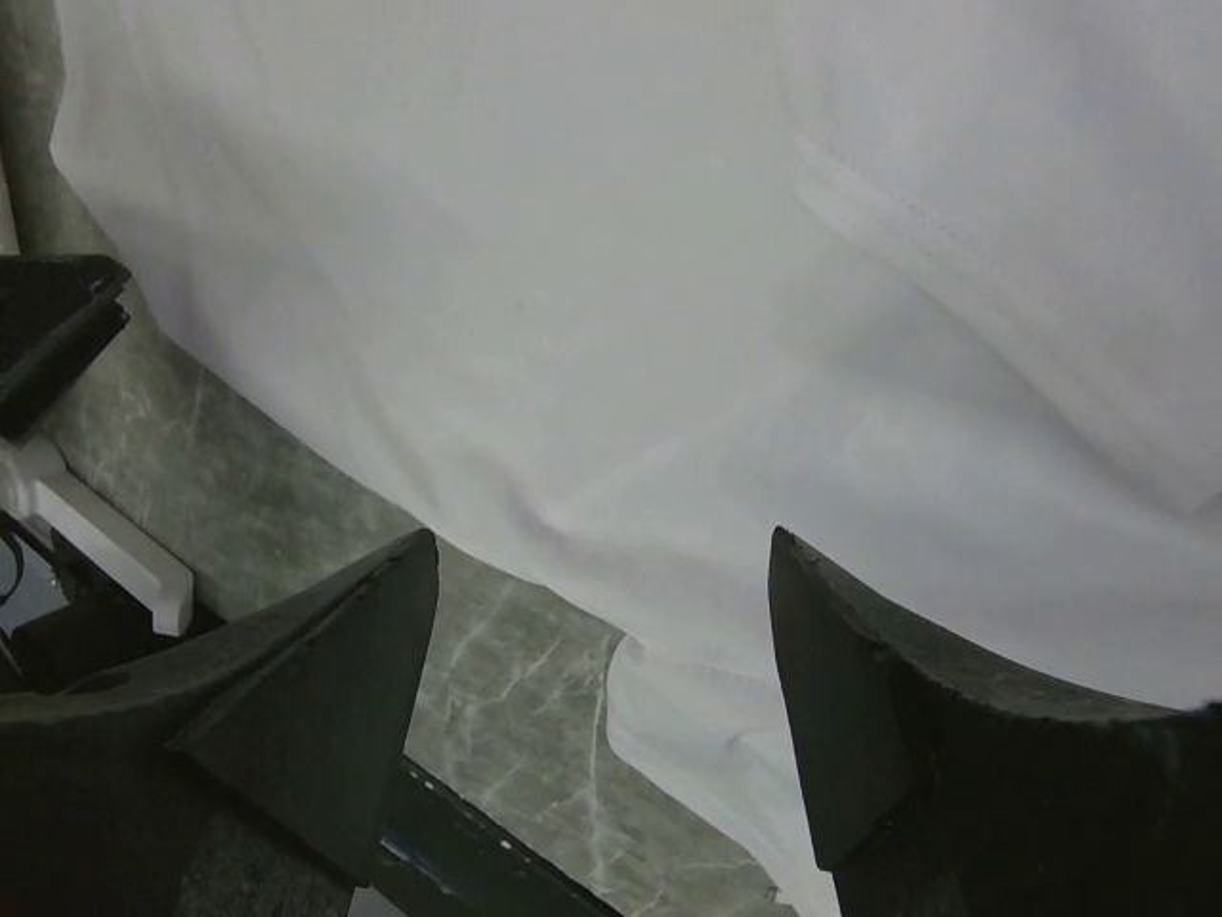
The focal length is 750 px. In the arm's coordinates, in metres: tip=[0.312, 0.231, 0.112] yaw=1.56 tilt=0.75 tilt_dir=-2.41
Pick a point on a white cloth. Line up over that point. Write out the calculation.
White cloth: pixel (499, 247)
Where the gripper would land: (781, 424)
Offset right in the image ≈ -0.104 m
Offset up in the image ≈ 0.048 m
Image right, in the arm's axes = (cos(yaw), sin(yaw)) = (cos(1.56), sin(1.56)) = (0.011, 1.000)
Image up, in the arm's axes = (-sin(yaw), cos(yaw)) = (-1.000, 0.011)
Move = offset right × image right + offset up × image up = -0.104 × (0.011, 1.000) + 0.048 × (-1.000, 0.011) = (-0.049, -0.103) m
Target = tip + move = (0.312, 0.231) + (-0.049, -0.103) = (0.263, 0.128) m
Distance to move = √((-0.049)² + (-0.103)²) = 0.114 m
Already lined up (within 0.02 m)? 0.114 ≥ 0.02, so no
